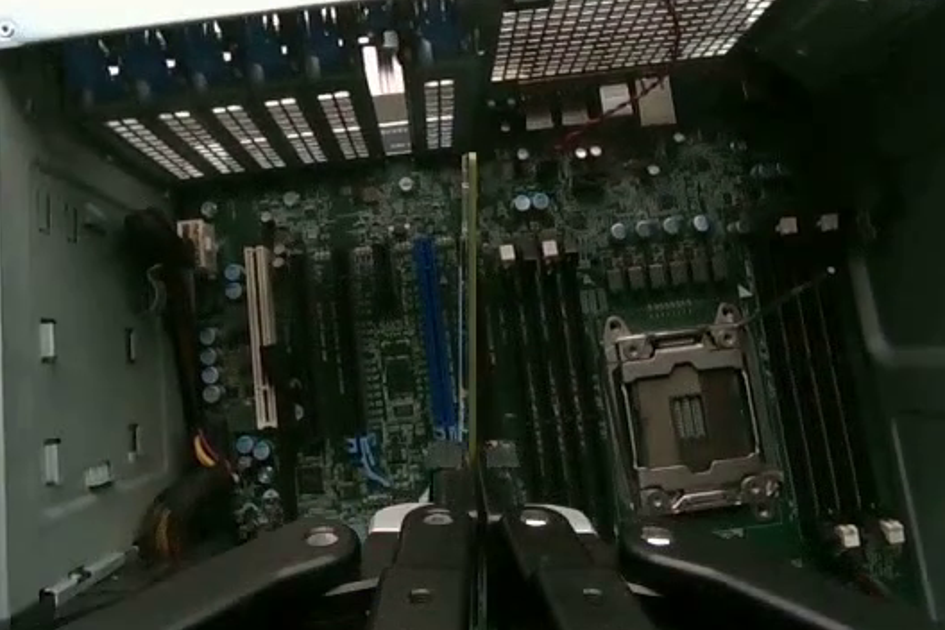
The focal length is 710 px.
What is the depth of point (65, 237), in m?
0.245
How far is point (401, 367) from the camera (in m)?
0.341
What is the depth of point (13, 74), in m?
0.223
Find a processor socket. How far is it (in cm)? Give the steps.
Location: (681, 403)
Endpoints: (678, 332), (706, 509)
Span in pixels = sqrt((706 - 678)**2 + (509 - 332)**2) = 179 px
Physical span ~ 8.2 cm
Depth = focal length * physical span / span in pixels = 710 * 8.2 / 179 = 32.5 cm
